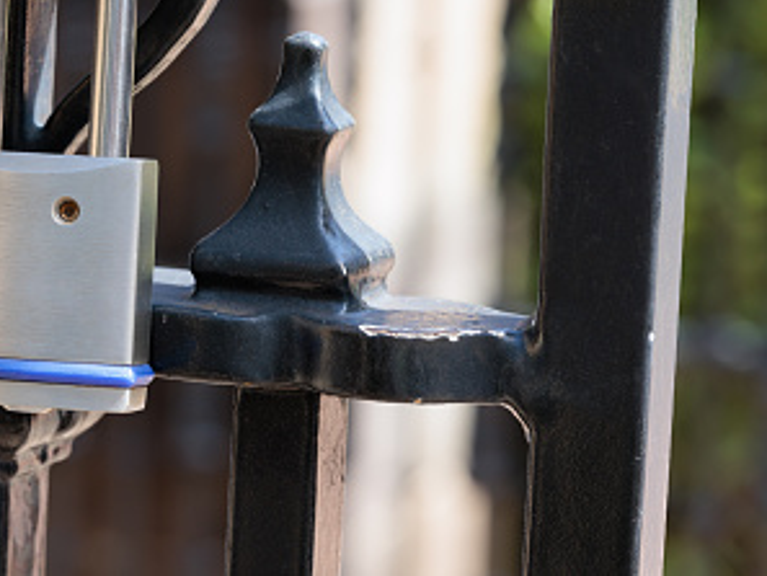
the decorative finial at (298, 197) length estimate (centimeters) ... 5.8
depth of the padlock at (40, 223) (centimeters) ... 54.9
